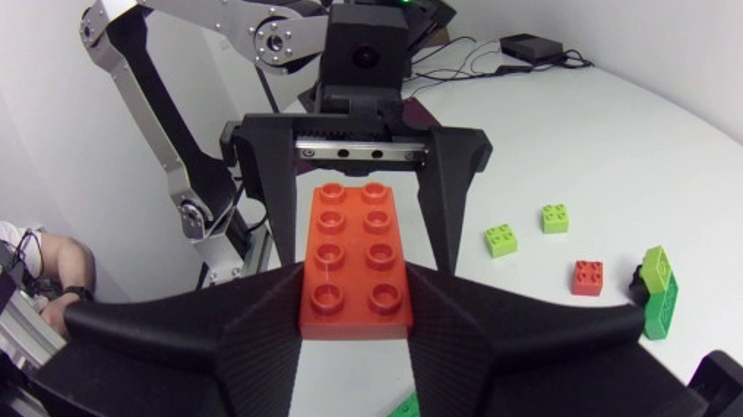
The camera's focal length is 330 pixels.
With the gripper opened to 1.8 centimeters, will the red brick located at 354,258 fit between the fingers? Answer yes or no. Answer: No.
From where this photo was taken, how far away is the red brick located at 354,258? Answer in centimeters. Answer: Maybe 10.4 centimeters.
